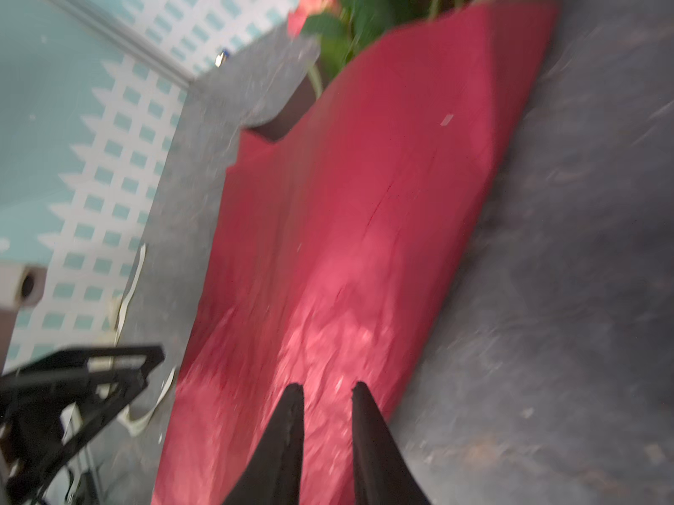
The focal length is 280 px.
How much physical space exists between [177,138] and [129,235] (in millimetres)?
252

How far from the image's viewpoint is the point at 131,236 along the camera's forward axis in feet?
2.149

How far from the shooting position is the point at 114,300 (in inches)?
25.63

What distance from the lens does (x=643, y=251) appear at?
0.129 m

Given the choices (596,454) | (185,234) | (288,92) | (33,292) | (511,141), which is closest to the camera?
(596,454)

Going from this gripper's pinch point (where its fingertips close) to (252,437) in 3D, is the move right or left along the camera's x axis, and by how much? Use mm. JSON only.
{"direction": "left", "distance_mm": 50}

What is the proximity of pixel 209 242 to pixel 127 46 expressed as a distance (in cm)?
52.5

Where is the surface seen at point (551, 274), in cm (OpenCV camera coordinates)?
(10.8, 1.0, 14.7)

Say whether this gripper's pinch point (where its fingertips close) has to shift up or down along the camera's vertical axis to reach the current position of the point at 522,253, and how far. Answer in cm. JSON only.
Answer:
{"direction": "up", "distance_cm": 4.7}

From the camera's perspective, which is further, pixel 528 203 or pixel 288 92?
pixel 288 92

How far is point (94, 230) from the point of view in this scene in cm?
60.2

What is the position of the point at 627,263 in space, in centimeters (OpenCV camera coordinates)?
(12.9, 0.4, 13.1)

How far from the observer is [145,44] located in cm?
59.4

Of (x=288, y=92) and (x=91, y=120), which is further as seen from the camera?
(x=91, y=120)

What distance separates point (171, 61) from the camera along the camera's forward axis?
0.635 m

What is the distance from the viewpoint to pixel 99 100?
0.576 m

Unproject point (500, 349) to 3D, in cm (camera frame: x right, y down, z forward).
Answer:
(8.6, 4.7, 15.4)

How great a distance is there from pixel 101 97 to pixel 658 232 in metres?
0.841

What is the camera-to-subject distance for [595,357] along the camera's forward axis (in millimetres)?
132

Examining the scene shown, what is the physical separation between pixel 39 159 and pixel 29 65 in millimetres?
159

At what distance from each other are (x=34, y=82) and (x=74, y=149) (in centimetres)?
11.9

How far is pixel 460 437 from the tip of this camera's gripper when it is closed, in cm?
10.4

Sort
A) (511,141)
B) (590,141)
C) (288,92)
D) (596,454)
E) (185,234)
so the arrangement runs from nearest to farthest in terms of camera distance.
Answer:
(596,454) → (590,141) → (511,141) → (288,92) → (185,234)

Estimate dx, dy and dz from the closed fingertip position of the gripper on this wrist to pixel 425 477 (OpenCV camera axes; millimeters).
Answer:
(53, 70, 68)

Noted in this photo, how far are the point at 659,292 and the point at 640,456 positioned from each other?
6.2 centimetres

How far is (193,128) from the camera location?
0.540 meters

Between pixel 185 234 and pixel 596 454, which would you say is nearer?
pixel 596 454
